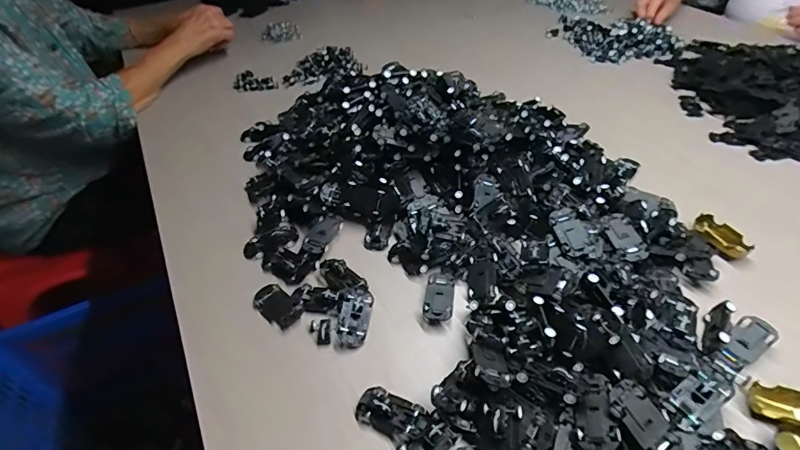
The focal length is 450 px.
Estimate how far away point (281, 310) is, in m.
0.475
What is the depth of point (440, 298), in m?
0.468
